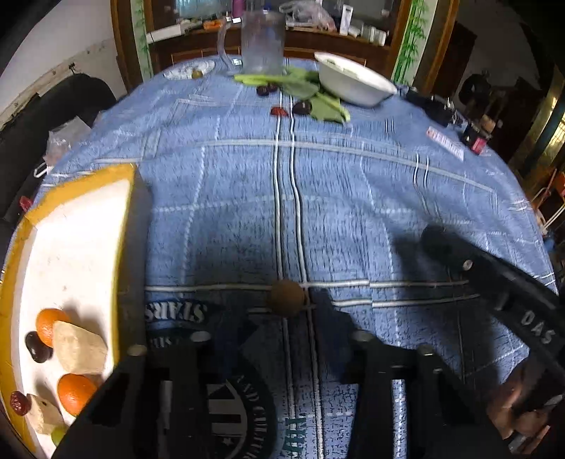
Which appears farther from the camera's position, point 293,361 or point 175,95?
point 175,95

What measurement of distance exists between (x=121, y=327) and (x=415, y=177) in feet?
0.947

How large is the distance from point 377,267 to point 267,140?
16.2 cm

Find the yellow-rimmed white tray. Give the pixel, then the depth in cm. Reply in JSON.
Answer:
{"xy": [125, 226], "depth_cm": 10.9}

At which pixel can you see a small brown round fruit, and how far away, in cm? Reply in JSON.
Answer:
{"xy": [286, 298], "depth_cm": 12.0}

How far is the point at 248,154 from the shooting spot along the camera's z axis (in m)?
0.199

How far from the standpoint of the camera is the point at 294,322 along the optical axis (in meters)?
0.127

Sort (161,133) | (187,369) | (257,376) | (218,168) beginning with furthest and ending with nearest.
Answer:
1. (161,133)
2. (218,168)
3. (257,376)
4. (187,369)

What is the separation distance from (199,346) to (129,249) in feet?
0.266

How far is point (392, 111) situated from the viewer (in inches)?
12.10

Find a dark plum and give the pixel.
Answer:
[37,349]

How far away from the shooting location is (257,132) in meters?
0.216

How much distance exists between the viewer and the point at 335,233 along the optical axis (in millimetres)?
162

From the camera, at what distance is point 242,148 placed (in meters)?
0.201

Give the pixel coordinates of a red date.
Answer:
(19,403)

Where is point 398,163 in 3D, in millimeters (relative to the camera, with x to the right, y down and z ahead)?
(135, -86, 215)

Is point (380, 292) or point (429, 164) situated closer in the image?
point (380, 292)

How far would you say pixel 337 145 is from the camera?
21.6 centimetres

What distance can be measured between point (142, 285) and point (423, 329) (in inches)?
8.09

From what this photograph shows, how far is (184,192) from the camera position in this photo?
0.580ft

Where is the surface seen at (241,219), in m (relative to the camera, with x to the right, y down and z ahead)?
(-0.030, -0.013, 0.161)
